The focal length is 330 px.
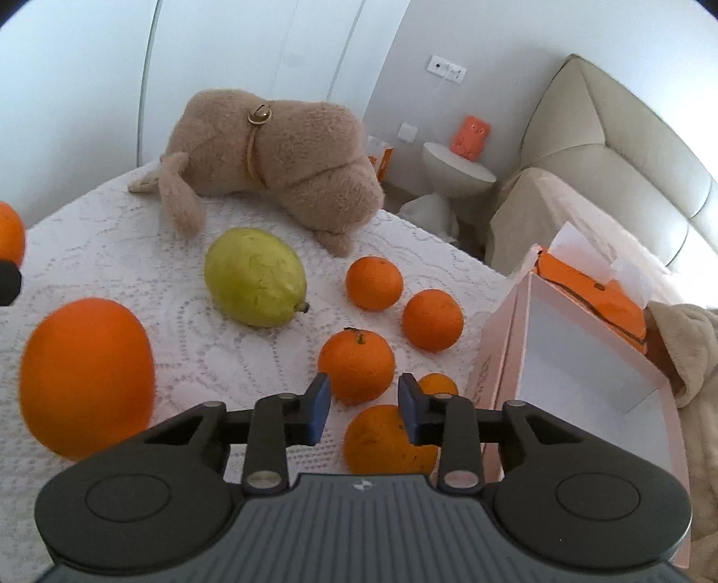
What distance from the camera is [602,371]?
0.243 meters

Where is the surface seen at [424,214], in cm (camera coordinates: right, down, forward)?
(25.3, -37.1, 136.9)

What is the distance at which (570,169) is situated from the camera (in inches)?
41.87

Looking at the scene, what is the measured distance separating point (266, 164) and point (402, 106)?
4.560 ft

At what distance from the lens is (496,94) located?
3.817ft

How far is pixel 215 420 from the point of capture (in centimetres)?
7.7

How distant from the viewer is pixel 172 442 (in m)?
0.070

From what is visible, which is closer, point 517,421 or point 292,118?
point 517,421

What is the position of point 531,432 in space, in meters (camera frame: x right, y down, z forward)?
(0.041, 0.032, 0.070)

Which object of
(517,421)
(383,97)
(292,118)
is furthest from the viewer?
(383,97)

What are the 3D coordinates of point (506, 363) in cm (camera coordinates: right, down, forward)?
(8.1, 3.5, 17.7)

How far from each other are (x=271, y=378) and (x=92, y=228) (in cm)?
20.7

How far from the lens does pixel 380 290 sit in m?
0.235

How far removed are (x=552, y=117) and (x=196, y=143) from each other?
130.6 cm

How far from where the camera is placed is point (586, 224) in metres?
0.673

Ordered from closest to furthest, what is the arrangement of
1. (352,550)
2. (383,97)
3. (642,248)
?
(352,550)
(642,248)
(383,97)

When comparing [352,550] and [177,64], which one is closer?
[352,550]

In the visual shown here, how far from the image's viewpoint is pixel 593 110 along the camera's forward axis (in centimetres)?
91.9

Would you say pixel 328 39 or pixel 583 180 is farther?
pixel 583 180

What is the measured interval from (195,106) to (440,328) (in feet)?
0.906

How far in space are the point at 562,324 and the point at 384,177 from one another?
1.480 meters

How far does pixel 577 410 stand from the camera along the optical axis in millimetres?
242

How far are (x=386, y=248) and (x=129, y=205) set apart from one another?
250 mm
